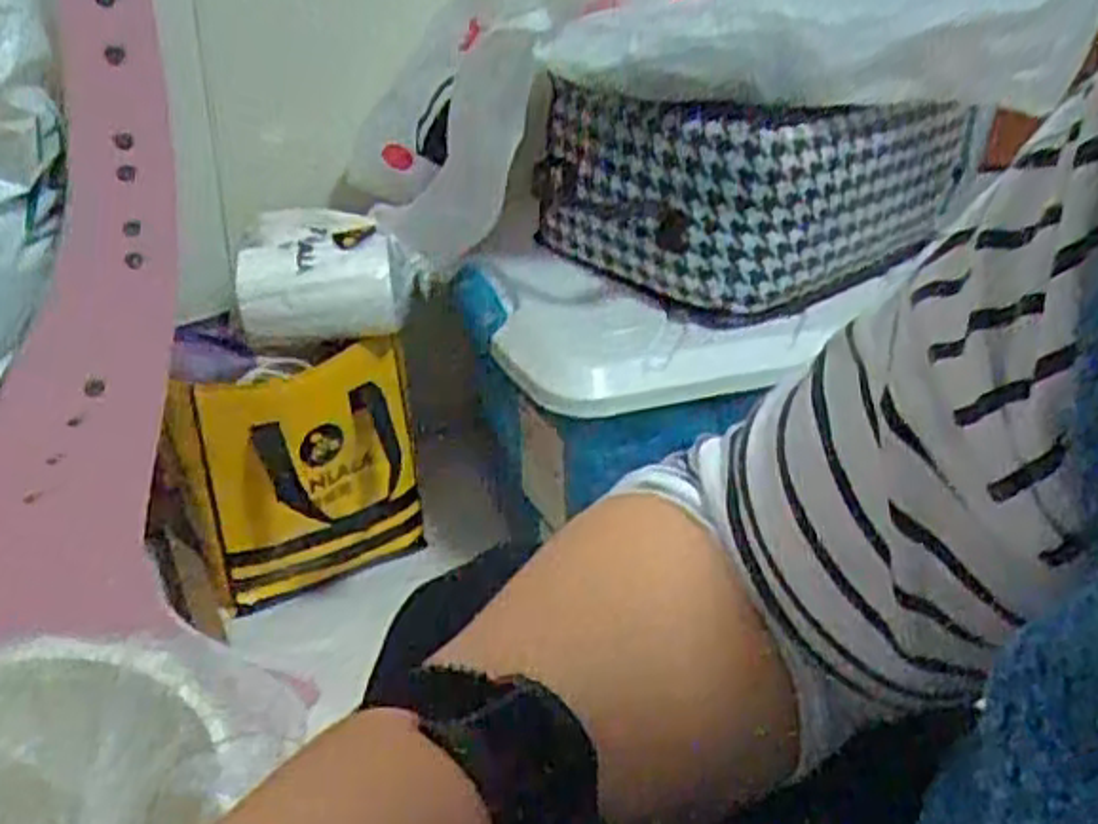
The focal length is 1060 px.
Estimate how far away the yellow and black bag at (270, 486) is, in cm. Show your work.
Endpoints: (395, 336), (196, 626)
Actual size ≈ 33.0 cm
Size in pixels = √((395 − 196)² + (626 − 336)²) = 352 px
Depth = focal length × actual size ÷ size in pixels = 1060 × 33.0 ÷ 352 = 99.4 cm
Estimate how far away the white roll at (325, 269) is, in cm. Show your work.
Endpoints: (234, 276), (415, 276)
Actual size ≈ 16.6 cm
Size in pixels = 415 − 234 = 181 px
Depth = focal length × actual size ÷ size in pixels = 1060 × 16.6 ÷ 181 = 97.2 cm
